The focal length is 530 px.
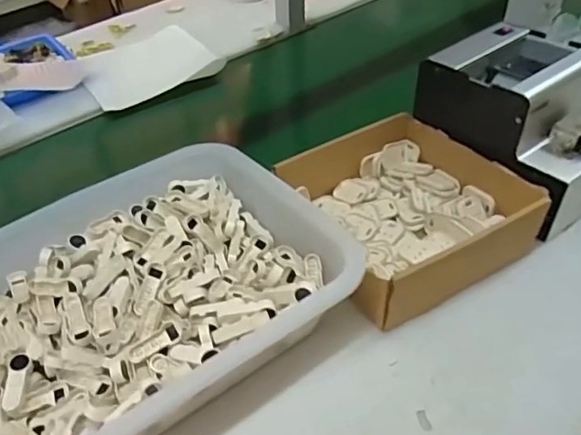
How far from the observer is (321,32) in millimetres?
1163

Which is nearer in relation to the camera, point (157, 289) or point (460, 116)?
point (157, 289)

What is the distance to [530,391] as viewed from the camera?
44.2cm

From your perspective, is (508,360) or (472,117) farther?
(472,117)

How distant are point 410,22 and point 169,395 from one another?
3.491 ft

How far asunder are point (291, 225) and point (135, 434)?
0.236 m

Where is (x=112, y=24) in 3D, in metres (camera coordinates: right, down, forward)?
(-0.359, -0.390, 1.045)

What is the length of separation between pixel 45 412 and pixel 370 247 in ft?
1.092

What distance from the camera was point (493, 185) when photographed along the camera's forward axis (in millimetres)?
561

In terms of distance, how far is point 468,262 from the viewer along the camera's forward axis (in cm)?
49.0

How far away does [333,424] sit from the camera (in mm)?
405

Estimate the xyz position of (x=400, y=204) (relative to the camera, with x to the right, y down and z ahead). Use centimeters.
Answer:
(11.9, -1.4, 59.7)

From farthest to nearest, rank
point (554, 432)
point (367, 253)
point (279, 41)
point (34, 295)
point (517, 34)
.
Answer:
point (279, 41) > point (517, 34) > point (367, 253) > point (34, 295) > point (554, 432)

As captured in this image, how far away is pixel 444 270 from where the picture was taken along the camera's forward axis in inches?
18.64

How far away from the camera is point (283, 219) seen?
519 millimetres

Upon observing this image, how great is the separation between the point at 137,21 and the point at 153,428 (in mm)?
918

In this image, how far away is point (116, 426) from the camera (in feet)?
1.211

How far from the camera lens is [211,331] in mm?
435

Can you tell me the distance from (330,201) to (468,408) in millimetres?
264

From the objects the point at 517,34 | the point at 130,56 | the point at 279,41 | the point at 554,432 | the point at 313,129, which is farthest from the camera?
the point at 313,129

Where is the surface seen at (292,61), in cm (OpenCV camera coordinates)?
(0.1, -31.2, 107.2)

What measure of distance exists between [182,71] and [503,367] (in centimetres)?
69.0

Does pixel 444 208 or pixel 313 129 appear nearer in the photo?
pixel 444 208
